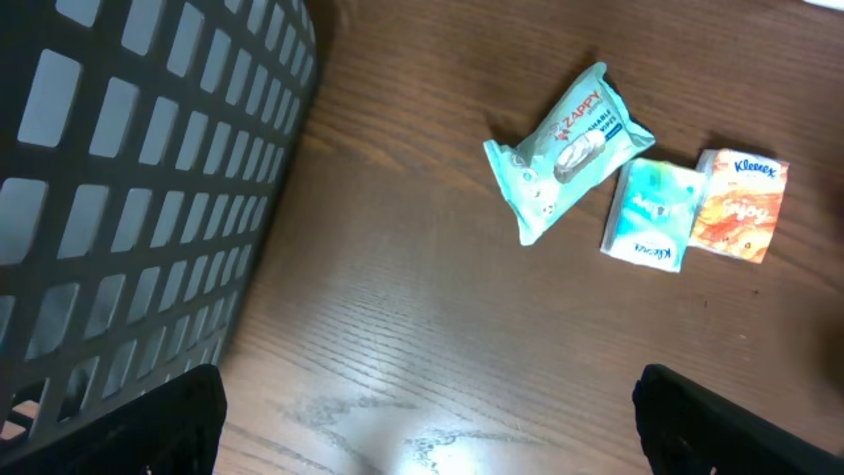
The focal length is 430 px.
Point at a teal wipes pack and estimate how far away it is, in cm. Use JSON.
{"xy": [587, 139], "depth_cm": 29.6}
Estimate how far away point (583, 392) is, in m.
0.340
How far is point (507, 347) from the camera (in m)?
0.343
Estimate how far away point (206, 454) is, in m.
0.092
